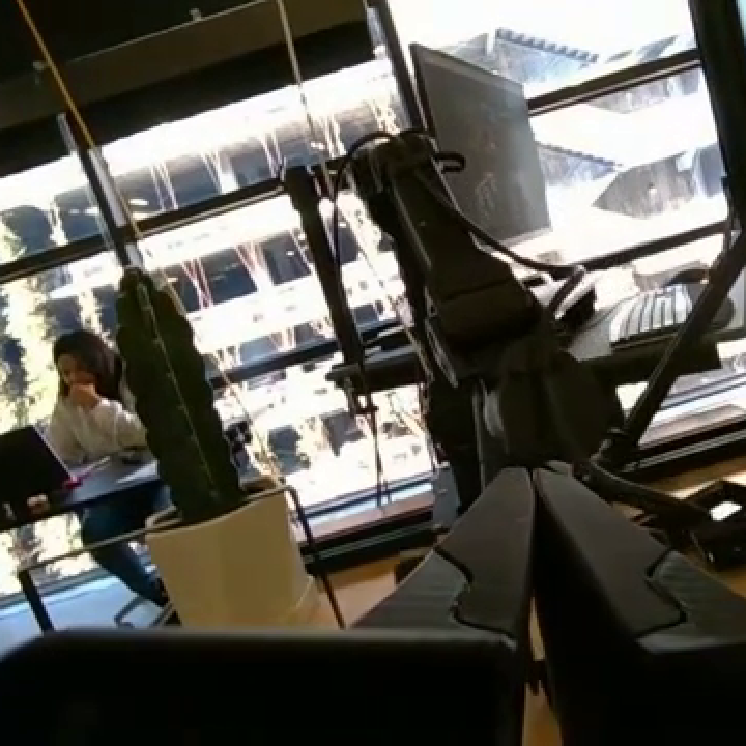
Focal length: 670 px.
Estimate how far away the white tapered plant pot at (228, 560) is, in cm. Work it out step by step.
Actual span ≈ 12.0 cm
Edges: (170, 595), (298, 555)
Apparent span = √((298 - 170)² + (595 - 555)²) = 134 px
Distance = focal length · actual span / apparent span = 670 · 12.0 / 134 = 60.0 cm
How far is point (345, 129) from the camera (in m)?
3.204
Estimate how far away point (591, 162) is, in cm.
331.4
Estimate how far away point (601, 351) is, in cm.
116.5
